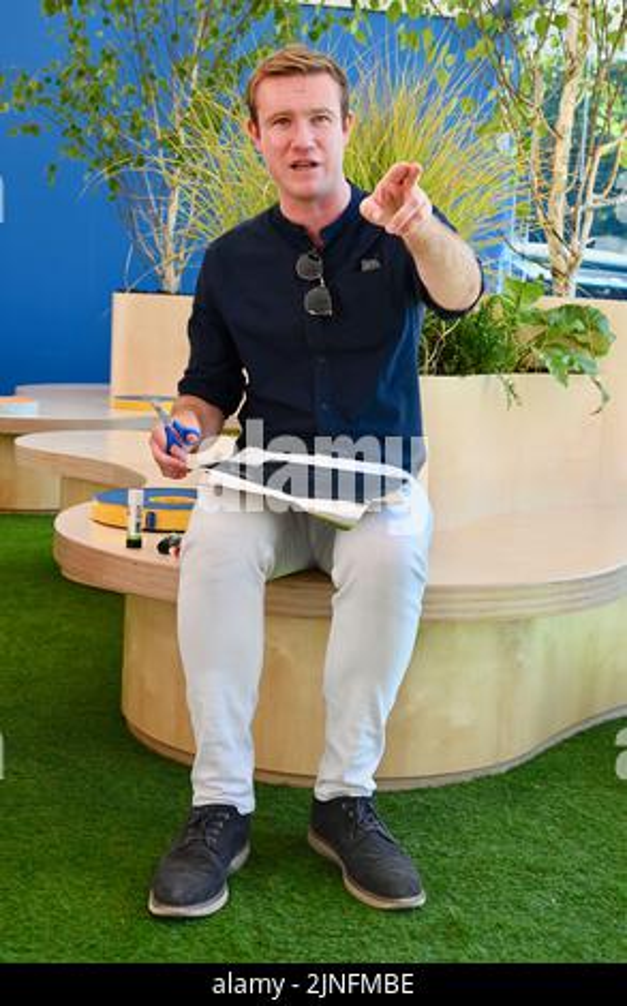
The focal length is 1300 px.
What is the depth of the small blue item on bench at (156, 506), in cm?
240.4
